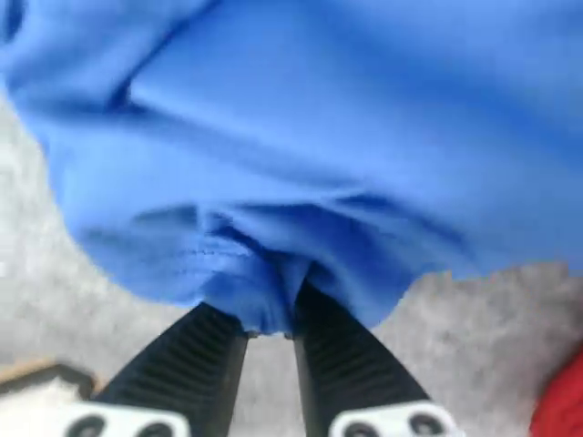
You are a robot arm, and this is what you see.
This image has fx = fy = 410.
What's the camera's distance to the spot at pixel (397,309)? 0.130 metres.
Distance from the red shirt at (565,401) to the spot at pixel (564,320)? 0.023 metres.
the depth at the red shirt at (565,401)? 0.120 metres.
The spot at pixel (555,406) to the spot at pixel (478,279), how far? 0.046 metres.
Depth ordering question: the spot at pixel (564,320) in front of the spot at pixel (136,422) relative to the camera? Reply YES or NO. NO.
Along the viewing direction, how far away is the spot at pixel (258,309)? 0.111 metres.
